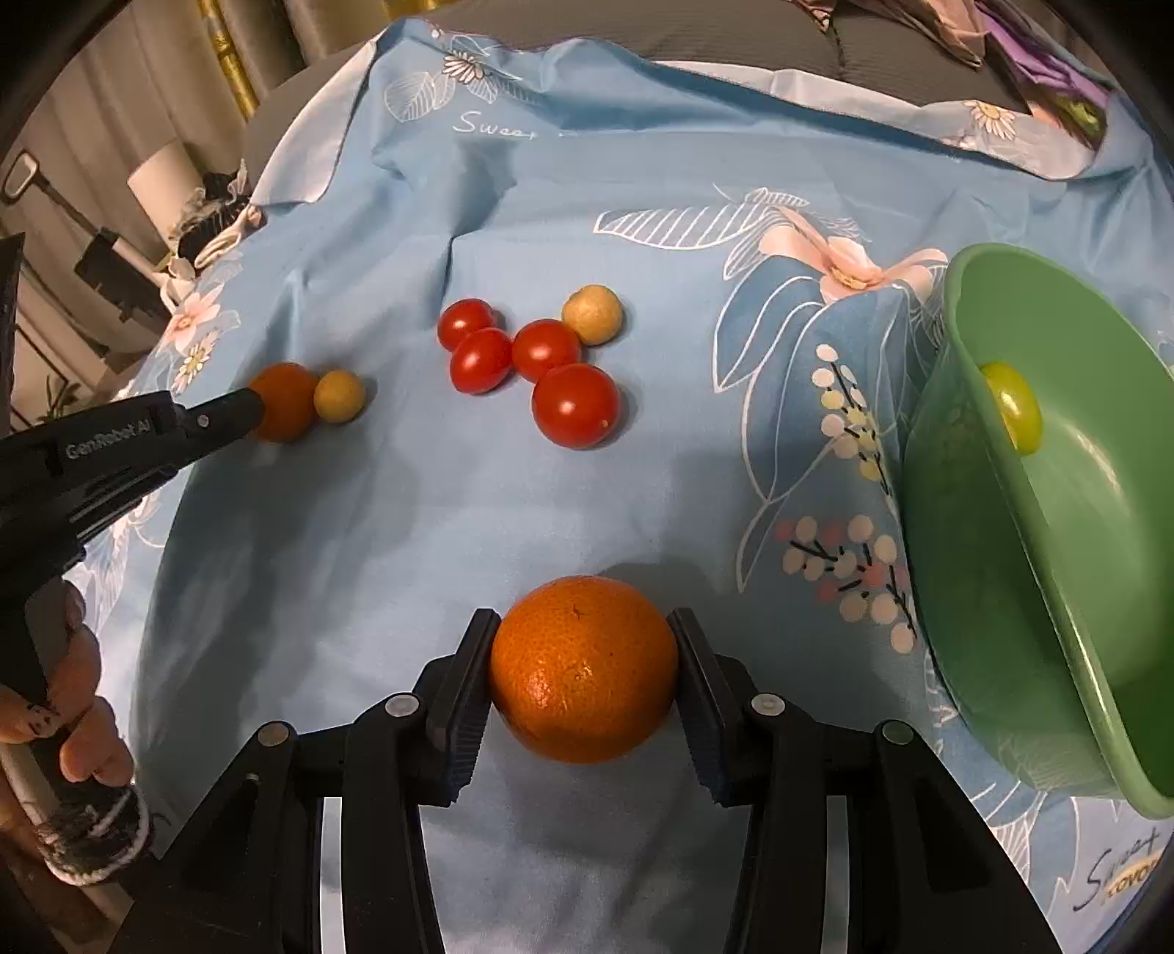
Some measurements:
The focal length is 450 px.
### Distance, the yellow fruit at x=593, y=312 to the large dimpled orange at x=585, y=657?
[a] 6 centimetres
[b] 14 centimetres
b

### Please work out how wide the tomato at x=577, y=398 is.
[a] 3 centimetres
[b] 6 centimetres
a

